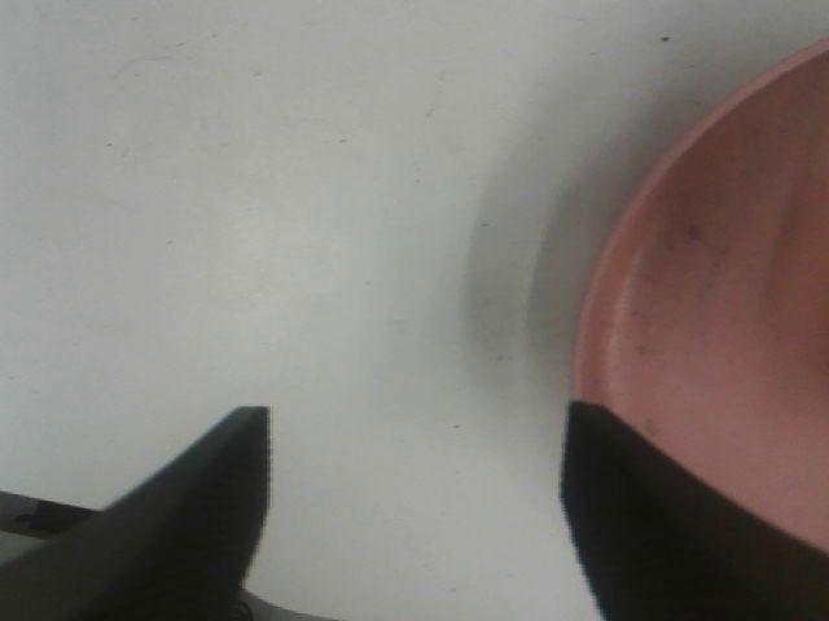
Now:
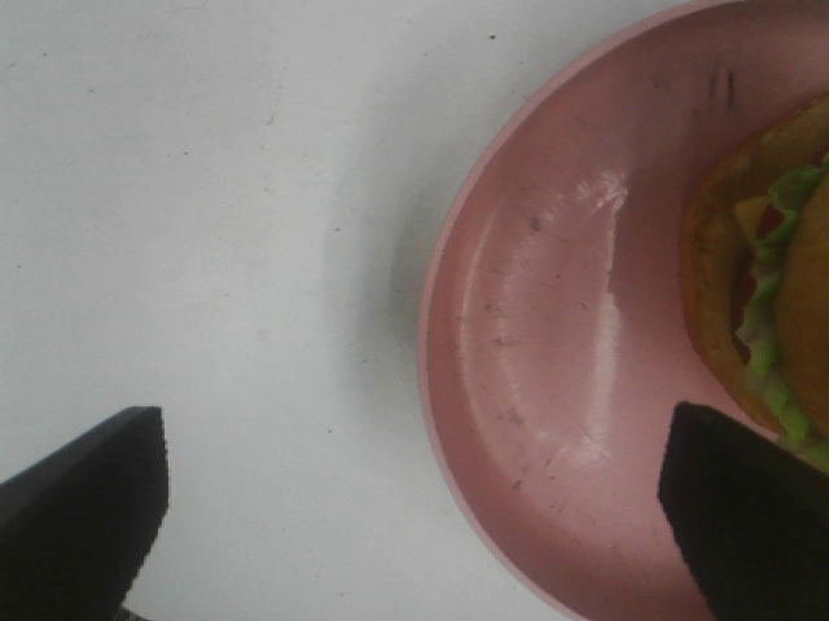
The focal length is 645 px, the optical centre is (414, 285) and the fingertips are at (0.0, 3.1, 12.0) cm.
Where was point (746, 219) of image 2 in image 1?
out of view
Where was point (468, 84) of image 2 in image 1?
[635, 85]
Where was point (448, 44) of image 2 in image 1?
[619, 44]
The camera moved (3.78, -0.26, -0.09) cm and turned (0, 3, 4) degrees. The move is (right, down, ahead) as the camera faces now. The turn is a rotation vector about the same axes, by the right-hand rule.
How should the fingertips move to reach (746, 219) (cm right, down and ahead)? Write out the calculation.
In image 1: out of view, so can't triangulate
Estimated depth ~ 17.3 cm
Right of the camera = (x - centre x) * depth / focal length = (746 - 414) * 17.3 / 645 = 8.9 cm
Down from the camera = (y - centre y) * depth / focal length = (219 - 285) * 17.3 / 645 = -1.8 cm
From the fingertips = (right, down, depth) - fingertips = (8.9, -1.8, 17.3) - (0.0, 3.1, 12.0) = (8.9, -4.9, 5.3) cm
Between the fingers? no
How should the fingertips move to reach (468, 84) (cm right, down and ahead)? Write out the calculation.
In image 1: (635, 85)
Lens distortion: small
With the camera's turn undone = (635, 85) rotated by (0, -3, -4) degrees = (584, 75)
Disparity in x = 584 - 468 = 116 px
Pixels from centre = 584 - 414 = 170 px
Depth = (focal length * move right - pixels from centre * move ahead) / disparity = (645 * 3.78 - 170 * (-0.09)) / 116 = (2438.1 - (-15.3)) / 116 = 2453.4 / 116 = 21.2 cm
Right of the camera = (x - centre x) * depth / focal length = (468 - 414) * 21.2 / 645 = 1.8 cm
Down from the camera = (y - centre y) * depth / focal length = (84 - 285) * 21.2 / 645 = -6.6 cm
From the fingertips = (right, down, depth) - fingertips = (1.8, -6.6, 21.2) - (0.0, 3.1, 12.0) = (1.8, -9.7, 9.2) cm
Between the fingers? no
